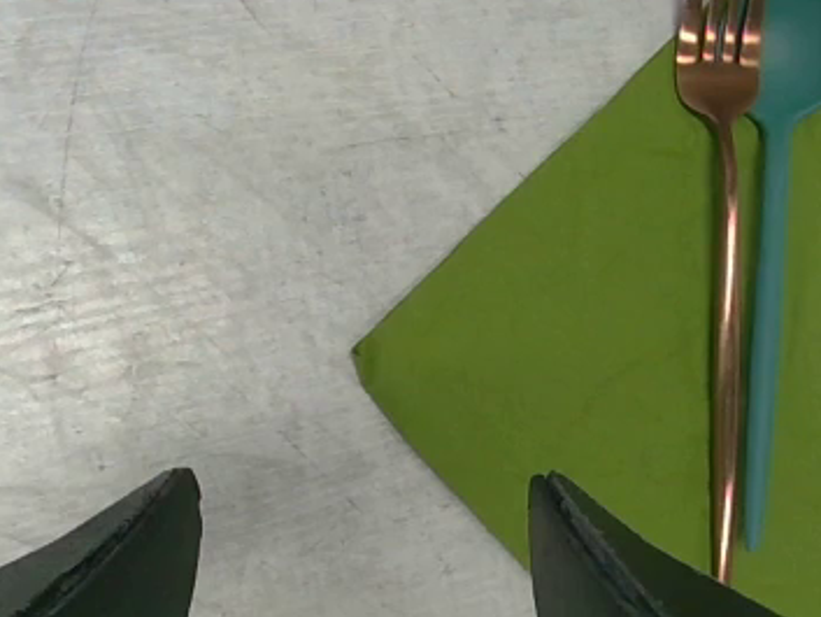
Q1. Suppose the blue handle gets flicked horizontally so it crosses the whole picture before leaving. Does it go left or right?
A1. left

Q2. Which way, left or right, is the correct direction to pan the camera to centre the blue handle?
A2. right

